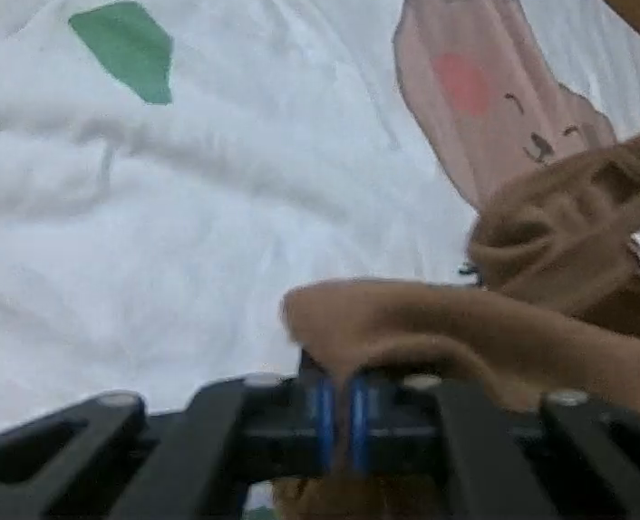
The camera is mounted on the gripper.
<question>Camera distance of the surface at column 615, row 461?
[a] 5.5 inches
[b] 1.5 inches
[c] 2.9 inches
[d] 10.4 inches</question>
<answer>[c]</answer>
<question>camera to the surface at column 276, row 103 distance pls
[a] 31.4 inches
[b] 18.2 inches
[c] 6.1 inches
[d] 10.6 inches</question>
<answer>[d]</answer>
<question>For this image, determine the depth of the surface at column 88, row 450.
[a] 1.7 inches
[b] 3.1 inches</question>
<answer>[b]</answer>
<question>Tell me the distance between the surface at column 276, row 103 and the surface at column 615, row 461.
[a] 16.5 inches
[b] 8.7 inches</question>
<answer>[b]</answer>
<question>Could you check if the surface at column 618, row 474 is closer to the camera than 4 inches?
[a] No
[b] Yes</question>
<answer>[b]</answer>
